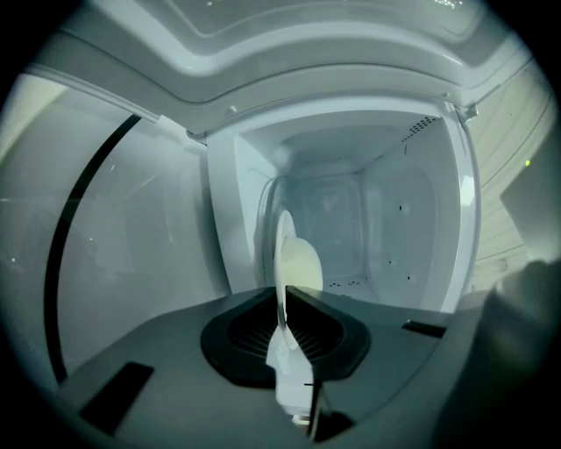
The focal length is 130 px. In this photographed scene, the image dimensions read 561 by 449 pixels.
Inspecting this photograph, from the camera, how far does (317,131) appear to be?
0.352ft

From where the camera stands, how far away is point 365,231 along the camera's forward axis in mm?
297

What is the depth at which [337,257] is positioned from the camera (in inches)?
12.98

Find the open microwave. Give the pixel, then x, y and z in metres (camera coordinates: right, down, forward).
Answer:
(391, 218), at (0.195, -0.007, 0.196)

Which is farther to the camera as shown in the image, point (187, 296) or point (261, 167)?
point (261, 167)

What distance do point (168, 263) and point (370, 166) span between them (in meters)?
0.320

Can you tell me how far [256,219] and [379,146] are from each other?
185mm

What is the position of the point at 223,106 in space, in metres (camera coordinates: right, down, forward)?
(-0.037, -0.075, 0.065)

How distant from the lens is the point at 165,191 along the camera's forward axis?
0.257ft

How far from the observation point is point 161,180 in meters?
0.075

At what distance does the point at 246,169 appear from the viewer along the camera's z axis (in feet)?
0.350

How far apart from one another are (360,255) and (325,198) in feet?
0.581

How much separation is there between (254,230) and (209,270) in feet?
0.195

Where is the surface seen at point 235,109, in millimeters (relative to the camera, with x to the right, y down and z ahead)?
(-31, -76, 70)

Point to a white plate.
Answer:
(283, 251)

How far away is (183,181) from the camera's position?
0.095m

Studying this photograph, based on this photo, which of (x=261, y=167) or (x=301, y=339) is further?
(x=261, y=167)

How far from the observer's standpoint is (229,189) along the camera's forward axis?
3.78 inches
